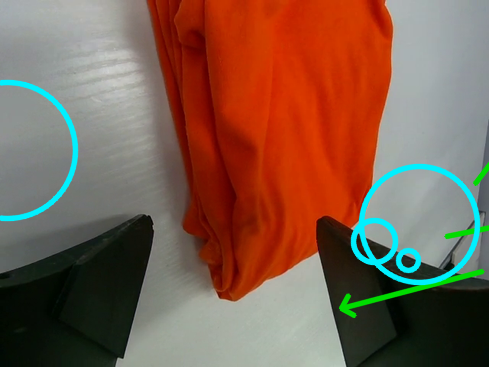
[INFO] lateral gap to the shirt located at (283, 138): right: 26 millimetres
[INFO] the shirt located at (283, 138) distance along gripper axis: 44 millimetres
